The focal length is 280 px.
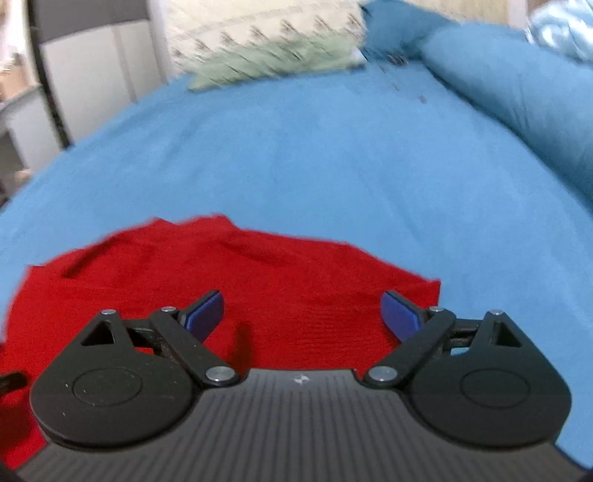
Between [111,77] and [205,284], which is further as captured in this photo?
[111,77]

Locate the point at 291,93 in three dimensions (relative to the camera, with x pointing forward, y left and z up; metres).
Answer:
(0.682, 0.027, 0.384)

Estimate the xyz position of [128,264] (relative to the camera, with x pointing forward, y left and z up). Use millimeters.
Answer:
(208, 154, -27)

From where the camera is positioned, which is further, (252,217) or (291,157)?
(291,157)

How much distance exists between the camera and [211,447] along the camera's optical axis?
3.6 centimetres

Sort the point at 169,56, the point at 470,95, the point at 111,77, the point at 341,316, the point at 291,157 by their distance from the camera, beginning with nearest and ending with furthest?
the point at 341,316, the point at 291,157, the point at 470,95, the point at 111,77, the point at 169,56

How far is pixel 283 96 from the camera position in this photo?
657mm

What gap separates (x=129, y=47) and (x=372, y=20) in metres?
1.193

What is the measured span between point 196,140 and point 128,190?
0.568 ft

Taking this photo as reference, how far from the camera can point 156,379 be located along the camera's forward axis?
51 millimetres

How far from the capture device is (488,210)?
0.231m

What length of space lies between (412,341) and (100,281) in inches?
9.15

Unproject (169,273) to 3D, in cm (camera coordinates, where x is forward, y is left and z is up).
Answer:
(19.0, 10.0, -3.0)

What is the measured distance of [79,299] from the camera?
0.547 feet

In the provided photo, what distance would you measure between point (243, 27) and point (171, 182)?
3.603 ft

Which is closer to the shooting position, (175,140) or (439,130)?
(439,130)

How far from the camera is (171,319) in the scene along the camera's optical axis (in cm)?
8.4

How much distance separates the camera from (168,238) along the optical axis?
212 millimetres

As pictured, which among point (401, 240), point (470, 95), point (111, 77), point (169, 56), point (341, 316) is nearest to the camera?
point (341, 316)

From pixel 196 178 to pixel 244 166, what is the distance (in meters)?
0.066

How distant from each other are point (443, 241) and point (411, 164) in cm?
14.6

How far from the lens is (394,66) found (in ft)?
2.801

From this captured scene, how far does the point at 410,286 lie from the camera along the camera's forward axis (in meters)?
0.160
